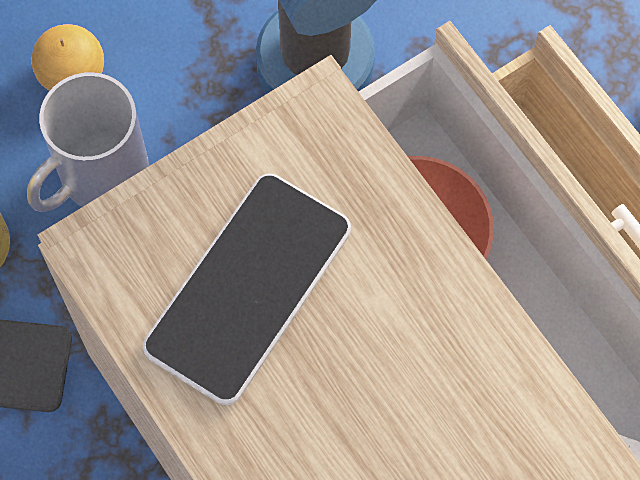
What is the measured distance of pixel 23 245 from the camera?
1383 millimetres

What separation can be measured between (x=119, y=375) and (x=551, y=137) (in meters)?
0.46

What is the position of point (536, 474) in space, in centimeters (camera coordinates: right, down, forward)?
(13.7, 14.9, 105.2)

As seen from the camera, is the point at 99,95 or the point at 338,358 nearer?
the point at 338,358

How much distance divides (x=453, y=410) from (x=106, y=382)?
0.38 m

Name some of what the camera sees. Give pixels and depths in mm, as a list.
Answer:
- phone (247, 289): 1086 mm

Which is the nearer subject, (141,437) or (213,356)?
(213,356)

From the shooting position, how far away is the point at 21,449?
4.339ft

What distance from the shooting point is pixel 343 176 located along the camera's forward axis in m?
1.12

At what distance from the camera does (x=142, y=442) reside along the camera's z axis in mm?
1325

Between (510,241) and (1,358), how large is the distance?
424mm

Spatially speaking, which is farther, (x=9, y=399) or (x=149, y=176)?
(x=9, y=399)

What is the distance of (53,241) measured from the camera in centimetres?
110.6

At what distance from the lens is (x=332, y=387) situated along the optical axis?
3.516 ft

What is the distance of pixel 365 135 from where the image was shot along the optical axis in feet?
3.72

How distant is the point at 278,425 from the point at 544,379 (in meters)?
0.17

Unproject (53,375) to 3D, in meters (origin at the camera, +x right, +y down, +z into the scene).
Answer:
(-0.215, 0.109, 1.335)

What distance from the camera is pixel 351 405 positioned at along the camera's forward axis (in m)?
1.07
